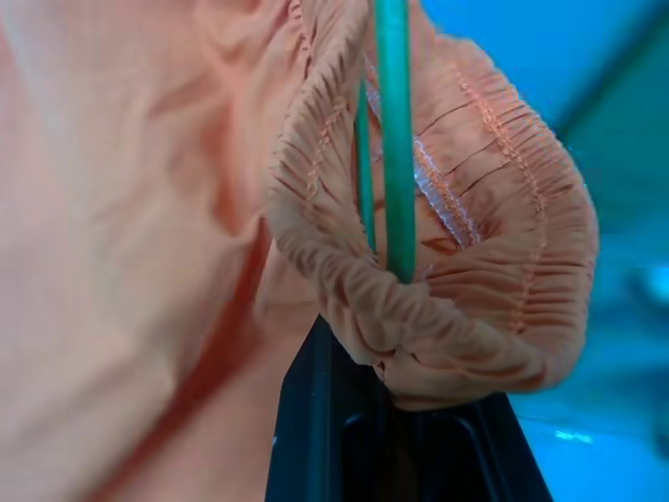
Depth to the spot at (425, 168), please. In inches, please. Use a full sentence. The camera sees the spot at (425, 168) at a depth of 4.2 inches.
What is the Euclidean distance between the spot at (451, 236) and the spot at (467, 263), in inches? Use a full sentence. The distance separating the spot at (451, 236) and the spot at (467, 263) is roughly 0.8 inches.
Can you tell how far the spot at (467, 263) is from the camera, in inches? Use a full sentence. In camera coordinates, the spot at (467, 263) has a depth of 3.1 inches.
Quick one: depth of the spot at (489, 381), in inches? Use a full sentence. The spot at (489, 381) is at a depth of 2.4 inches.
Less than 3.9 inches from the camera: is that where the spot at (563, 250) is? yes
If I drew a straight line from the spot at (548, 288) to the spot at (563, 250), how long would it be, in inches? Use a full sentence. From the spot at (548, 288) to the spot at (563, 250) it is 0.4 inches.
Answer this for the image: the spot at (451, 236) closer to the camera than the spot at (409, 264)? no
